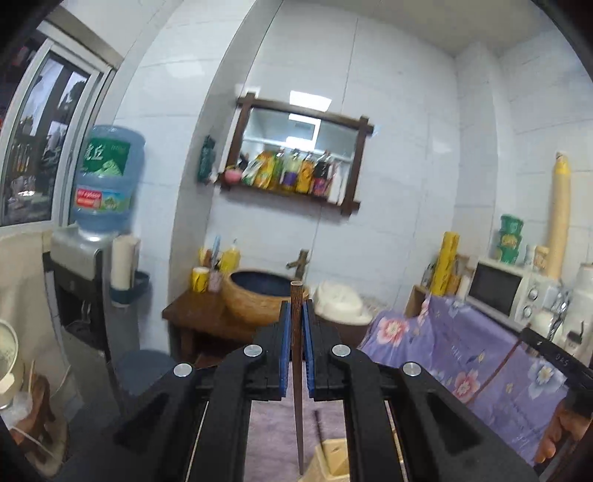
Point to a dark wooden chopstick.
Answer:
(297,392)

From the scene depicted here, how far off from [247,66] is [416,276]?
1646mm

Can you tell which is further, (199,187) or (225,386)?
(199,187)

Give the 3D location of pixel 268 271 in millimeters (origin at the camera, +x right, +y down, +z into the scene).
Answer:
(-146, 118, 1156)

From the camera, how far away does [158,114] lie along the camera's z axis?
2.302ft

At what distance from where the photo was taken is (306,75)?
107.8cm

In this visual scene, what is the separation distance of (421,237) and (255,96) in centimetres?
130.2

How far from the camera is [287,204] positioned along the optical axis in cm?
119.3

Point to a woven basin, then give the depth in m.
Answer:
(259,296), 0.809 m

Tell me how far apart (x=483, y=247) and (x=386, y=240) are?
1.933ft

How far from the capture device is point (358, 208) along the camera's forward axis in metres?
1.18

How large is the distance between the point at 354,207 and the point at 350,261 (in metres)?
0.31

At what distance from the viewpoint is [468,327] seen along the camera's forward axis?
2.481 feet

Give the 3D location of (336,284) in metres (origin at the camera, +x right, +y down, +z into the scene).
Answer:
(0.181, 0.164, 1.021)

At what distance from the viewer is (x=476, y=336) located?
68.9 centimetres

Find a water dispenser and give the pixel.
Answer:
[104,185]

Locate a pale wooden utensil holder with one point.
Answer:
[329, 461]

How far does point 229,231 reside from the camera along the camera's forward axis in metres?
1.20

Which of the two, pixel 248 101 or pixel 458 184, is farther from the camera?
pixel 458 184

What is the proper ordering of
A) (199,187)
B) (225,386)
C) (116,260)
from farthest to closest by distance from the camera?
(199,187) > (116,260) > (225,386)

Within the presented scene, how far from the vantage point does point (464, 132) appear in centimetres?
110.5
